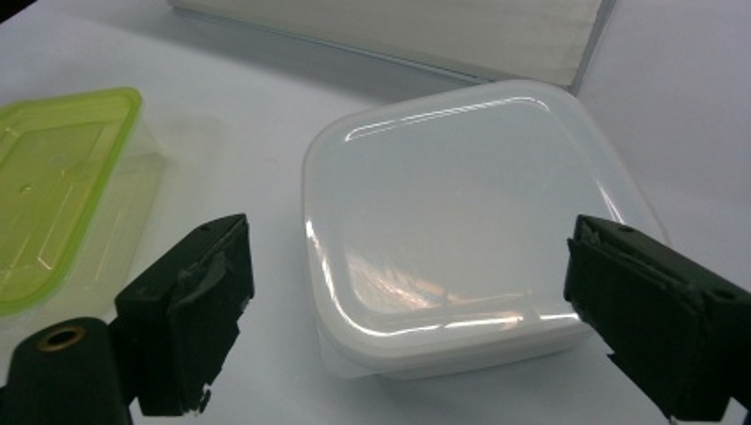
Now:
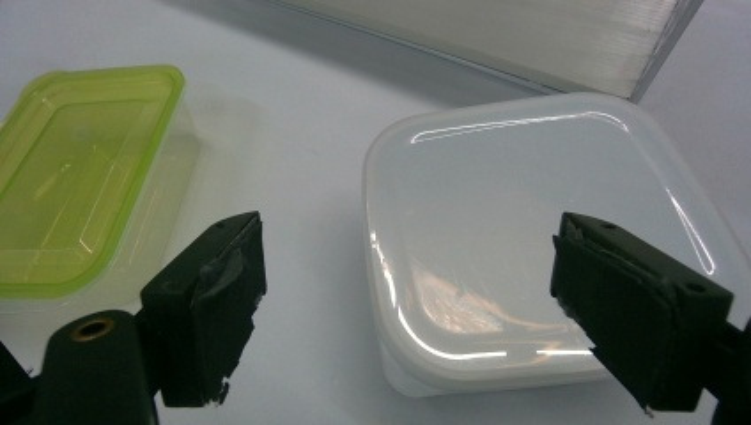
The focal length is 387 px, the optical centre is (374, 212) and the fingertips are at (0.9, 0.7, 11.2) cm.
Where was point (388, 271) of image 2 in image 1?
[325, 262]
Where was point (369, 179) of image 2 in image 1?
[308, 176]
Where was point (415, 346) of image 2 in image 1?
[347, 328]
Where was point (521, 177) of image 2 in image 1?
[451, 164]
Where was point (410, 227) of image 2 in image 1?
[346, 218]
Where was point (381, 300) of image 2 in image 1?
[316, 289]
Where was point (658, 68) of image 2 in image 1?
[589, 55]
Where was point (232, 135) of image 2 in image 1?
[196, 151]
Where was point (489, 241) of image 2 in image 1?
[420, 225]
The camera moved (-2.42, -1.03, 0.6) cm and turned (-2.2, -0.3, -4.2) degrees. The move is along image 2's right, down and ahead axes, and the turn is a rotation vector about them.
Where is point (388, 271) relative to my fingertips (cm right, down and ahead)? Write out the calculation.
Match in image 1: (325, 262)
Lens distortion: small
With the camera's turn undone = (325, 262) rotated by (2.2, 0.3, 4.2) degrees = (324, 243)
Disparity in x = 324 - 388 = -64 px
Pixels from centre = 324 - 374 = -50 px
Depth = (focal length * move right - pixels from centre * move ahead) / disparity = (387 * (-2.42) - (-50) * 0.6) / (-64) = (-936.54 - (-30)) / (-64) = -906.54 / (-64) = 14.2 cm
Right of the camera = (x - centre x) * depth / focal length = (388 - 374) * 14.2 / 387 = 0.5 cm
Down from the camera = (y - centre y) * depth / focal length = (271 - 212) * 14.2 / 387 = 2.2 cm
From the fingertips = (right, down, depth) - fingertips = (0.5, 2.2, 14.2) - (0.9, 0.7, 11.2) = (-0.4, 1.5, 3.0) cm
Is that point where the fingertips would close? no
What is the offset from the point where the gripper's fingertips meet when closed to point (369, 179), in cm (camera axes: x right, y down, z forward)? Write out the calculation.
Match in image 1: (308, 176)
Lens distortion: small
With the camera's turn undone = (308, 176) rotated by (2.2, 0.3, 4.2) degrees = (313, 156)
Disparity in x = 313 - 369 = -56 px
Pixels from centre = 313 - 374 = -61 px
Depth = (focal length * move right - pixels from centre * move ahead) / disparity = (387 * (-2.42) - (-61) * 0.6) / (-56) = (-936.54 - (-36.6)) / (-56) = -899.94 / (-56) = 16.1 cm
Right of the camera = (x - centre x) * depth / focal length = (369 - 374) * 16.1 / 387 = -0.2 cm
Down from the camera = (y - centre y) * depth / focal length = (179 - 212) * 16.1 / 387 = -1.4 cm
From the fingertips = (right, down, depth) - fingertips = (-0.2, -1.4, 16.1) - (0.9, 0.7, 11.2) = (-1.1, -2.1, 4.9) cm
Is that point where the fingertips would close? no
